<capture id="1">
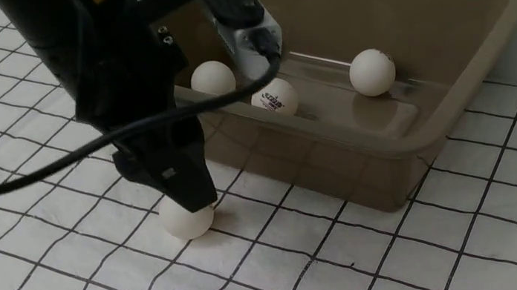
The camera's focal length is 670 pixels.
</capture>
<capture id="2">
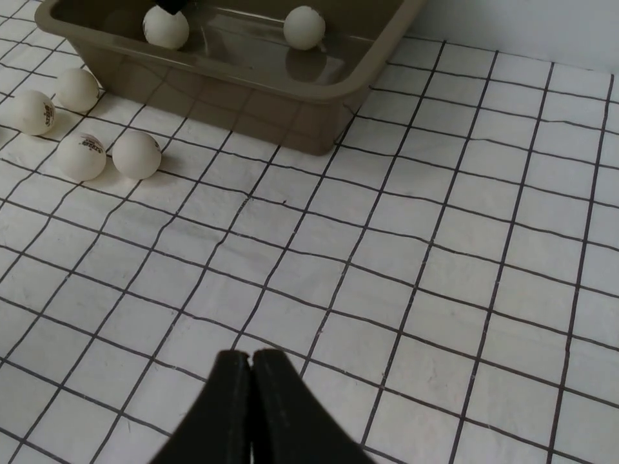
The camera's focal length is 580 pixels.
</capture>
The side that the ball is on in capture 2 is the left.
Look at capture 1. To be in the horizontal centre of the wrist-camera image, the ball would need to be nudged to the left.
